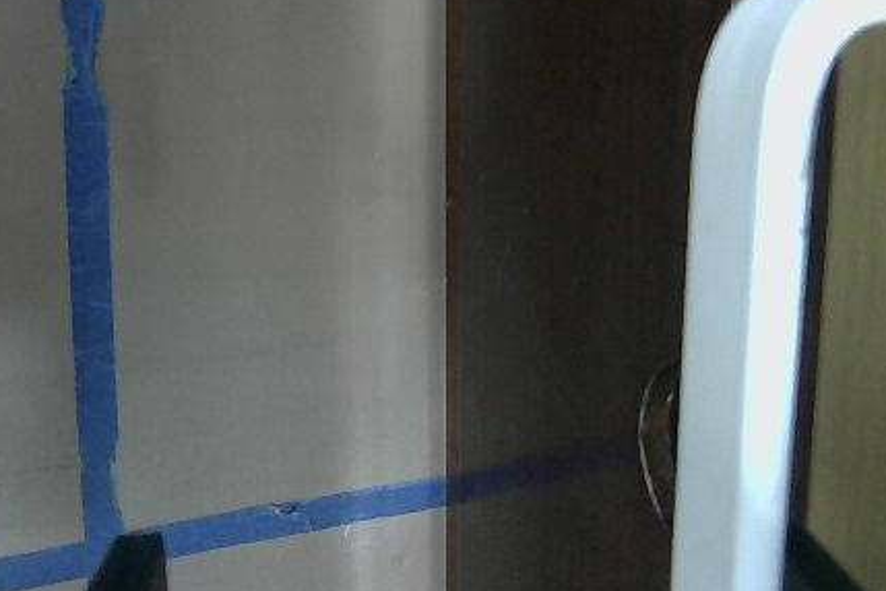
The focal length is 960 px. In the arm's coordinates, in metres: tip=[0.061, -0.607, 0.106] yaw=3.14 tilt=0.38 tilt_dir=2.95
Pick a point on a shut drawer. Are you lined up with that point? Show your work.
Shut drawer: pixel (589, 162)
Spot straight below the gripper: (278, 354)
Error right in the image ≈ 0.048 m
Error up in the image ≈ 0.059 m
Image right, in the arm's axes = (cos(yaw), sin(yaw)) = (cos(3.14), sin(3.14)) = (-1.000, 0.002)
Image up, in the arm's axes = (-sin(yaw), cos(yaw)) = (-0.002, -1.000)
Move = error right × image right + error up × image up = 0.048 × (-1.000, 0.002) + 0.059 × (-0.002, -1.000) = (-0.048, -0.059) m
Target = tip + move = (0.061, -0.607) + (-0.048, -0.059) = (0.013, -0.666) m
Distance to move = √((-0.048)² + (-0.059)²) = 0.076 m
Lined up (within 0.02 m)? 0.076 ≥ 0.02, so no
